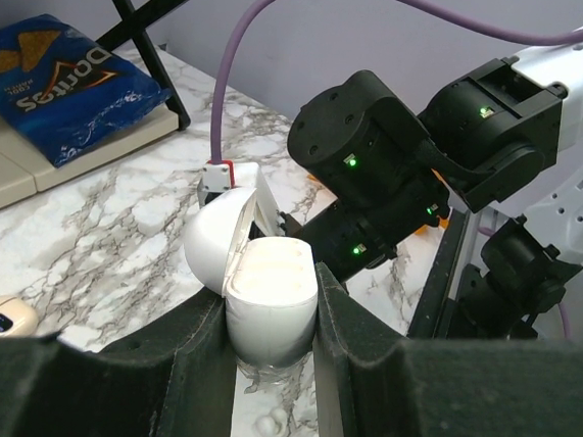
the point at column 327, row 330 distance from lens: 9 cm
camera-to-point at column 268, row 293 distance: 10 cm
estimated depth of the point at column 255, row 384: 36 cm
